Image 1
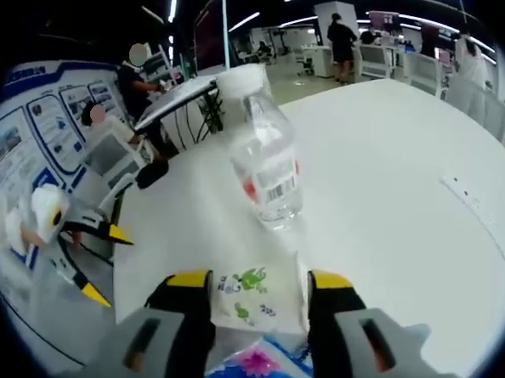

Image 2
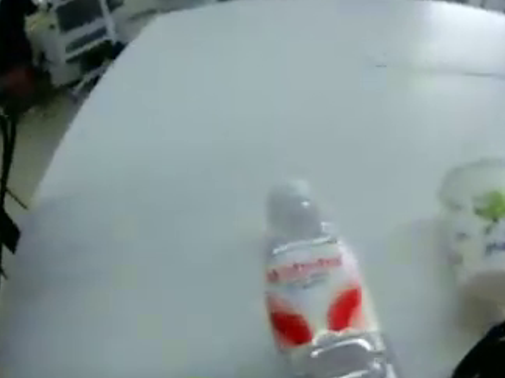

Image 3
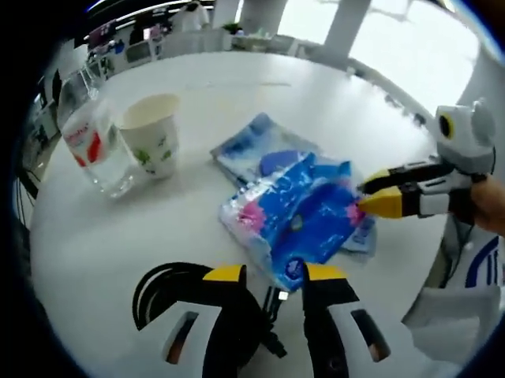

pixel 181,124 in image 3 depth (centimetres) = 22.9
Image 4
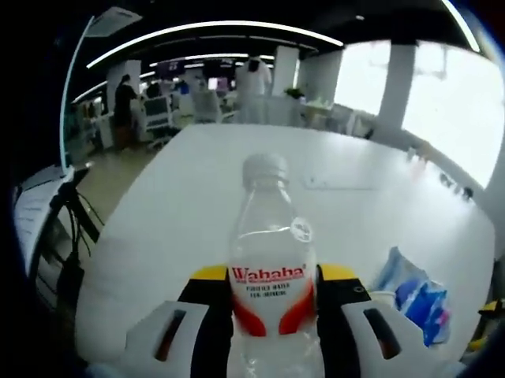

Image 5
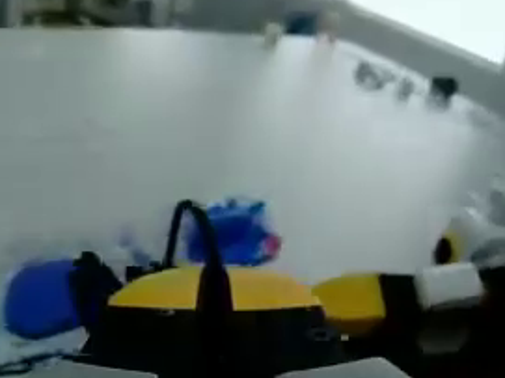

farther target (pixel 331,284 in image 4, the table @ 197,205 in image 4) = table @ 197,205 in image 4
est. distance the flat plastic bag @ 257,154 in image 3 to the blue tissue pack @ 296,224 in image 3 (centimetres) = 10.3
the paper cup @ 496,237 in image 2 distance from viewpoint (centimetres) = 14.3
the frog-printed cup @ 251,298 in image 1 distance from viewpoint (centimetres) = 10.9
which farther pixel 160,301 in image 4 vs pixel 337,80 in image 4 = pixel 337,80 in image 4
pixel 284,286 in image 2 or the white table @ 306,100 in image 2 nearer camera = pixel 284,286 in image 2
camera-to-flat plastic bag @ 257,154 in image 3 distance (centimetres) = 20.4
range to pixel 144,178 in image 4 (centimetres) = 35.6
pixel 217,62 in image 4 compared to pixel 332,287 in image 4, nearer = pixel 332,287 in image 4
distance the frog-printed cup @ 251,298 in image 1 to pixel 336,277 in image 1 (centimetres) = 6.0
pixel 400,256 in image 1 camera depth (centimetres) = 13.5
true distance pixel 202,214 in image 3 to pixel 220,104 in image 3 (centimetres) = 23.1
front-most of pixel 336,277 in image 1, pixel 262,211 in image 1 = pixel 336,277 in image 1
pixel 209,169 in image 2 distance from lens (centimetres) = 30.4
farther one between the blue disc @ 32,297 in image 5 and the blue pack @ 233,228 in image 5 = blue pack
